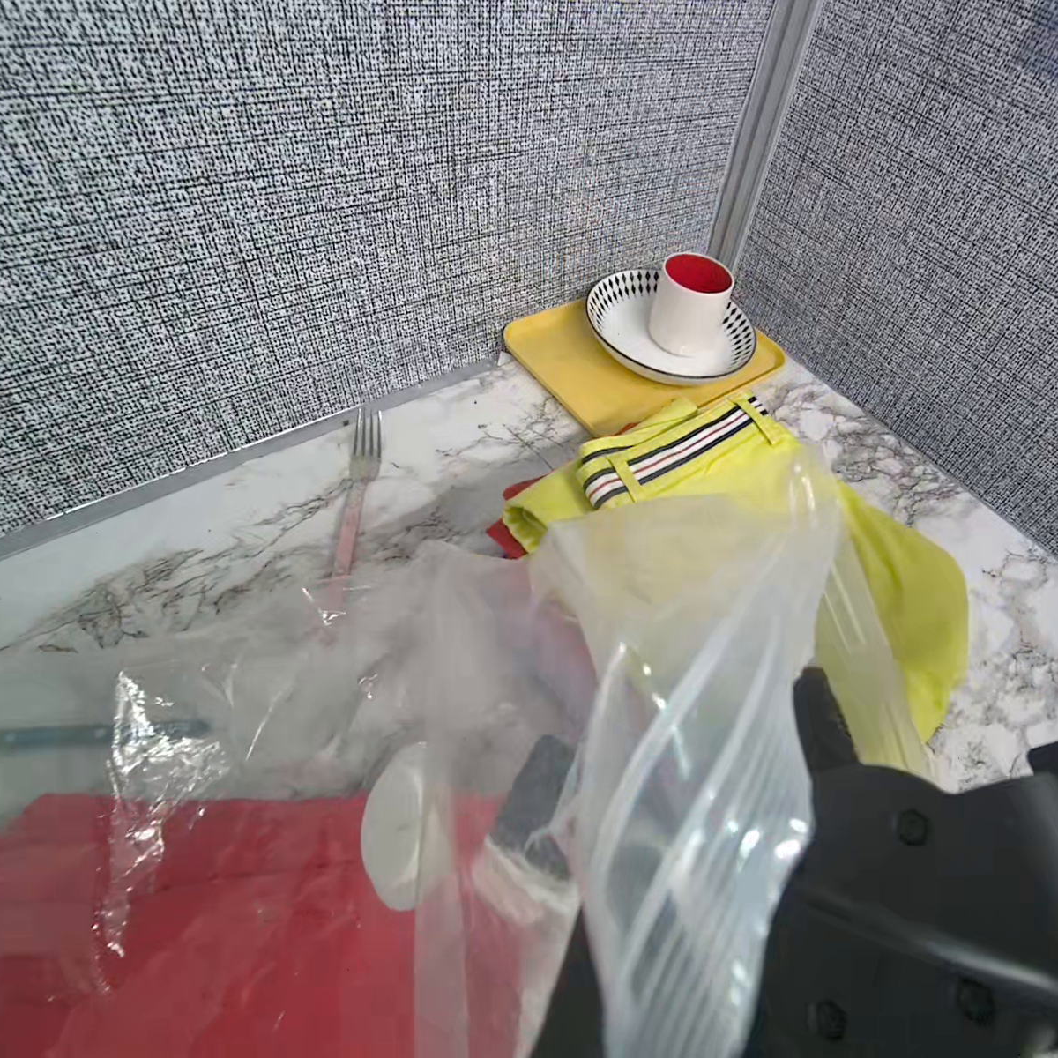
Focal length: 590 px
> Determine whether the cup near (694, 288) is wider than 10 cm. (yes/no)
No
> Depth of the yellow tray near (599, 391) from the viewer? Answer in centimeters. Roughly is fine.
63 cm
> Quick one: depth of the cup near (694, 288)? Answer in centimeters. Roughly is fine.
68 cm
